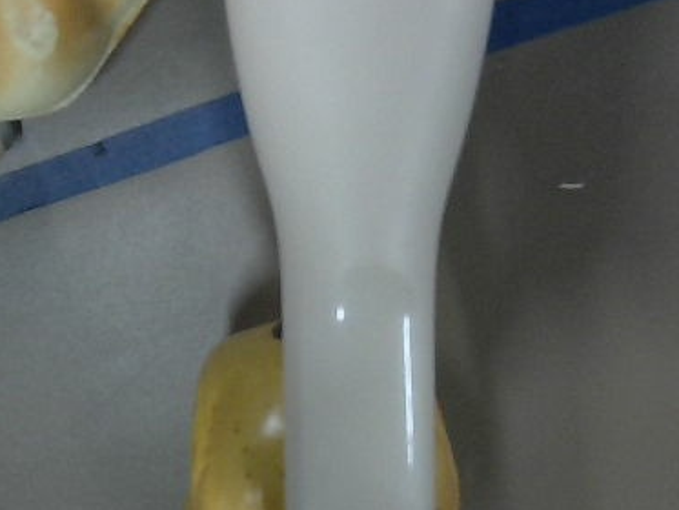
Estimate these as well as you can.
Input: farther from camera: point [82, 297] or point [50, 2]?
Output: Point [82, 297] is further away.
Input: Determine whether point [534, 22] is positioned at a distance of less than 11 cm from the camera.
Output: No.
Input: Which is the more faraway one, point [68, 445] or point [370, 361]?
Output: Point [68, 445] lies farther out.
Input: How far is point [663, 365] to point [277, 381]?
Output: Somewhere around 10.3 cm.
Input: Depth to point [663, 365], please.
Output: 20.7 cm, roughly.
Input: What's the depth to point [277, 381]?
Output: It's roughly 15.8 cm from the lens.
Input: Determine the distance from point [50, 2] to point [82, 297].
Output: roughly 7.1 cm
